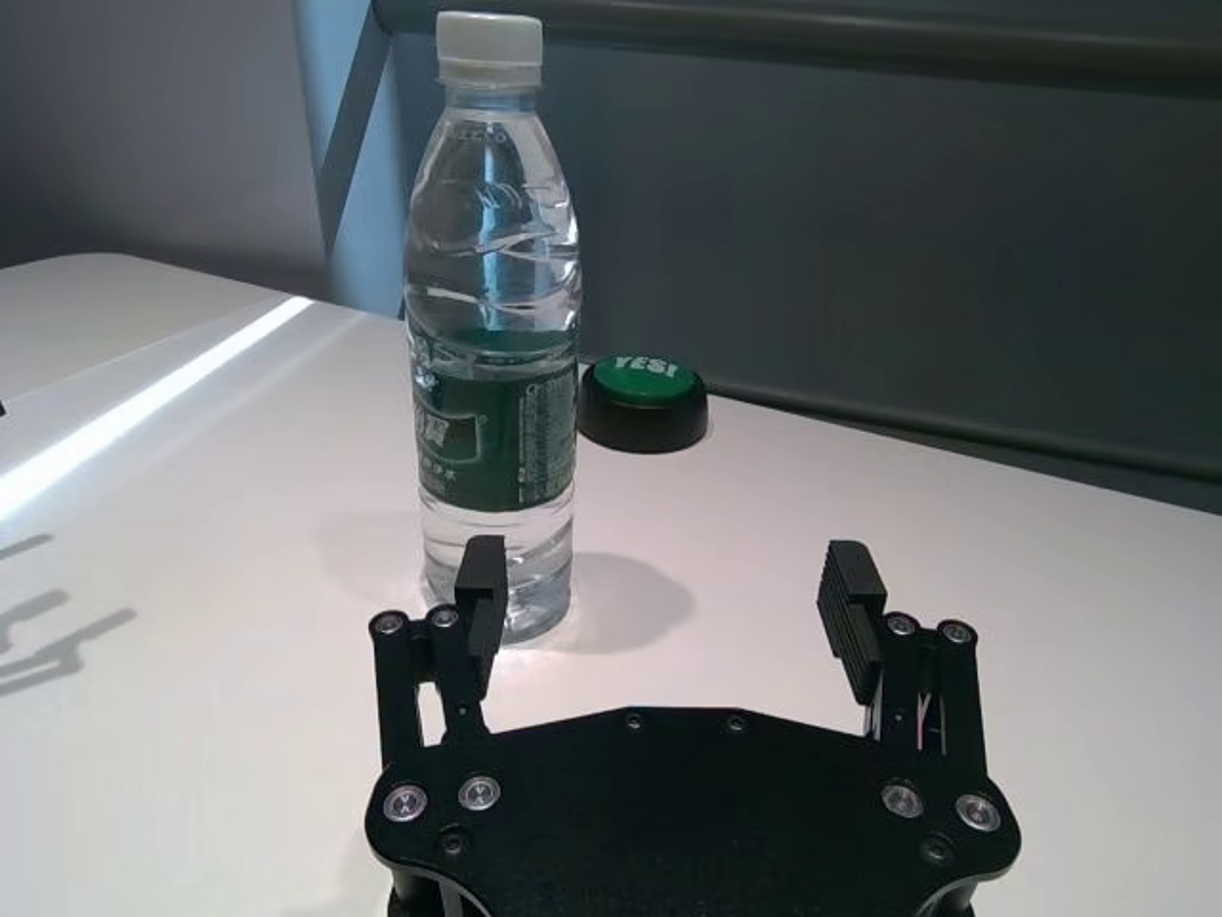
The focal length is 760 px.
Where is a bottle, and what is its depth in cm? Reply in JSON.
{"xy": [493, 362], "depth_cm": 24.8}
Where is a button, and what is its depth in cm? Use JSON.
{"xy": [646, 398], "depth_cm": 45.0}
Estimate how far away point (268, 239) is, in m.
0.718
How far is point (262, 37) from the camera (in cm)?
61.8
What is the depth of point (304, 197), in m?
0.682
